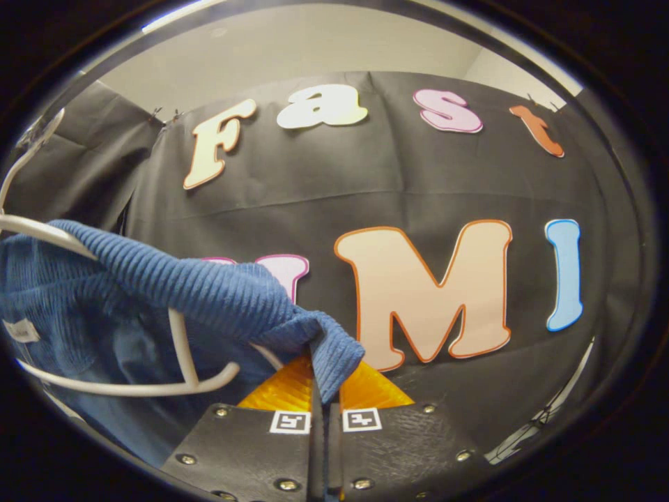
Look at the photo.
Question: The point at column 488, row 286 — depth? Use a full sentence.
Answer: In camera coordinates, the point at column 488, row 286 has a depth of 34.5 centimetres.

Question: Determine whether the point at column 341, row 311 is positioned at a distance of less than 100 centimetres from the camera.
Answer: yep

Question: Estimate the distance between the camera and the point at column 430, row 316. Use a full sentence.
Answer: The point at column 430, row 316 is at a depth of 36.3 centimetres.

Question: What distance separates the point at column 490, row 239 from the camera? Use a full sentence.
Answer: The z-distance from the camera to the point at column 490, row 239 is 35.5 centimetres.

